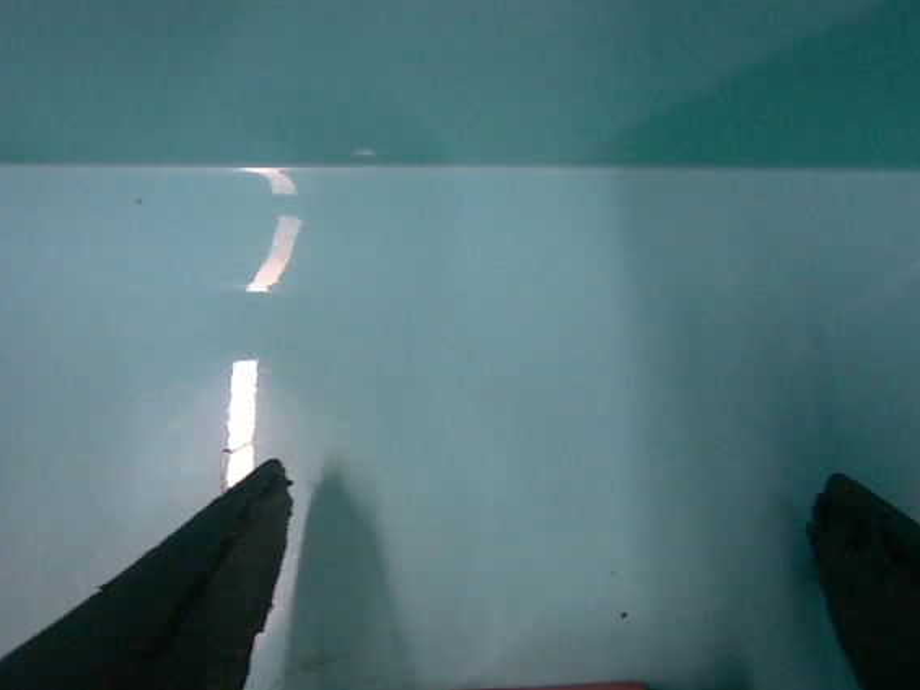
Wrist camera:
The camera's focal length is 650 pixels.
<question>teleop check: sideways distance from claw to the light blue box at (481, 342)?</question>
<answer>1.1cm left</answer>
<question>Project the fingertip-to-light blue box at (481, 342) vector onto the approach axis: how long is it?
[A] 2.3cm
[B] 0.6cm
[C] 1.2cm
[D] 4.5cm</question>
<answer>A</answer>
